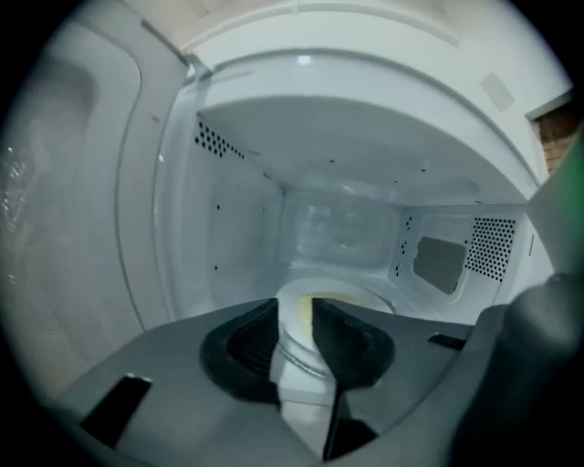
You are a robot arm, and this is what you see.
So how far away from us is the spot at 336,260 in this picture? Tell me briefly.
Measured from the camera, the spot at 336,260 is 338 millimeters away.
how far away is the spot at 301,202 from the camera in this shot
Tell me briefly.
Seen from the camera, the spot at 301,202 lies at a depth of 327 millimeters.
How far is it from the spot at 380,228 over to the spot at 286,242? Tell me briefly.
Straight-line distance, the spot at 380,228 to the spot at 286,242: 238 millimeters.
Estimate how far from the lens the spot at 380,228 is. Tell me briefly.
The range from the camera to the spot at 380,228 is 312 millimeters.
